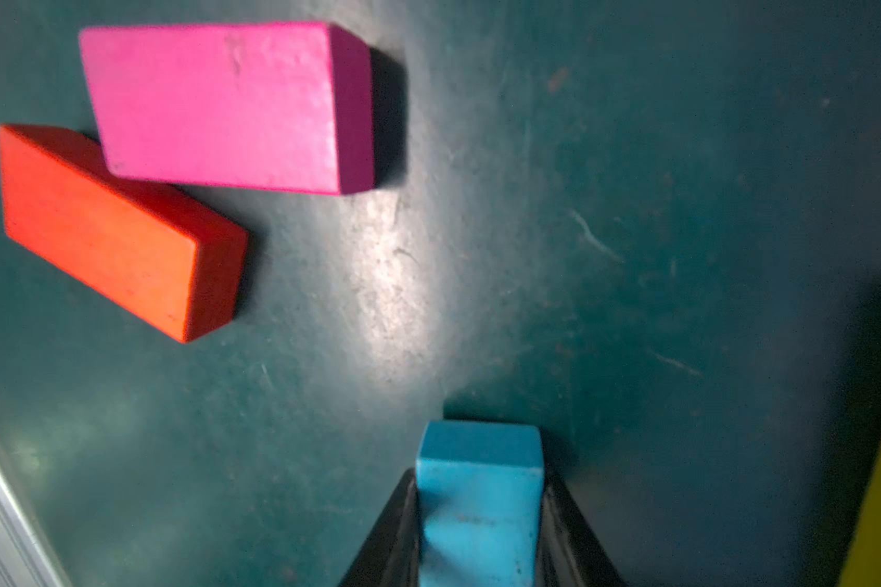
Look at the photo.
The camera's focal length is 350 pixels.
Seen from the wrist camera, the orange bar is offset from the fingertips by 8.7 centimetres left.
From the hand camera's perspective, the orange bar is offset from the gripper centerline by 6.2 centimetres up.
